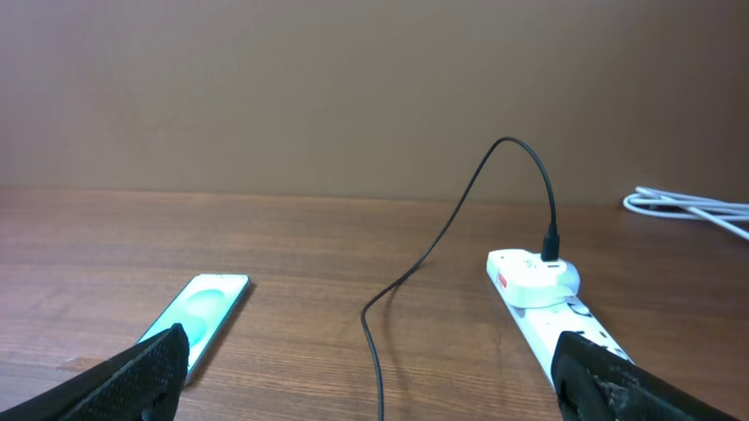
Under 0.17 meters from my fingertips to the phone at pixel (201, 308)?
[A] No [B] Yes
A
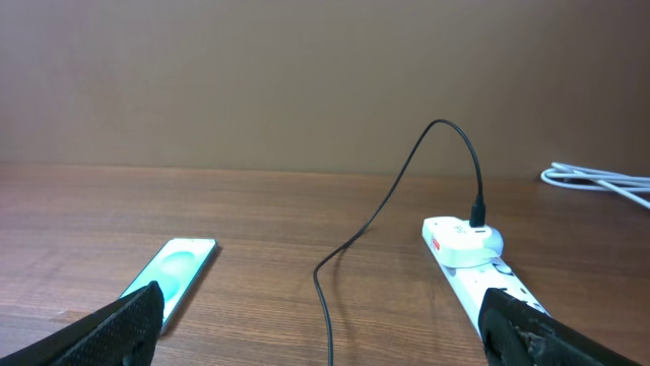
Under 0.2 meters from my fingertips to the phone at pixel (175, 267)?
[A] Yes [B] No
B
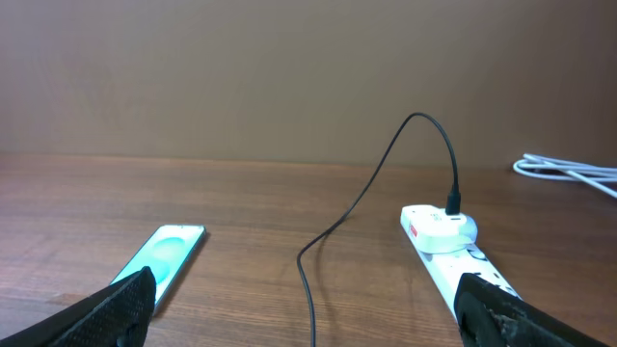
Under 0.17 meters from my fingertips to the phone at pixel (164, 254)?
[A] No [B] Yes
A
